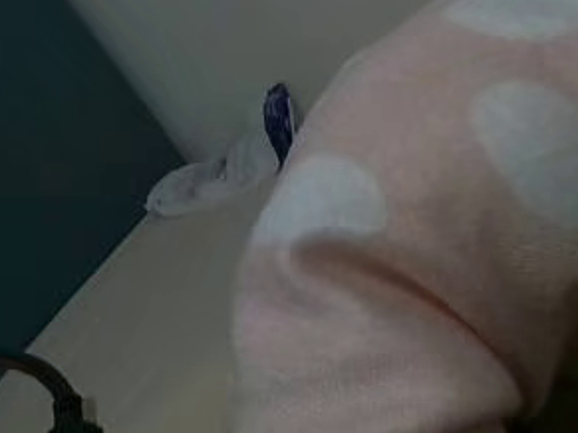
- Not the pixel distance, the real one: how far is the surface at x=38, y=76 from the surface at x=30, y=94 in cm? Answer in a sentence.
- My estimate is 3.3 cm.
- Tell me the distance from the viewpoint to the surface at x=30, y=94. In cm, please. Tell me briefly.
- 121.2 cm from the camera.
- Please report the distance between the lens and the surface at x=437, y=392. In cm, please. Answer in a sentence.
- The camera is 6.6 cm from the surface at x=437, y=392.
- the depth at the surface at x=507, y=140 in cm? Tell me briefly.
- 7.3 cm.
- Looking at this photo, would you say the surface at x=501, y=203 is nearer to the camera than the surface at x=40, y=48? Return a boolean.
- True
- Order the surface at x=38, y=76 and the surface at x=386, y=269 by distance to the camera: which is closest? Answer in a sentence.
- The surface at x=386, y=269 is nearer.
- Using depth, how far is the surface at x=386, y=269 from the surface at x=40, y=48 in cm? Tell me briefly.
- Roughly 124.8 cm.
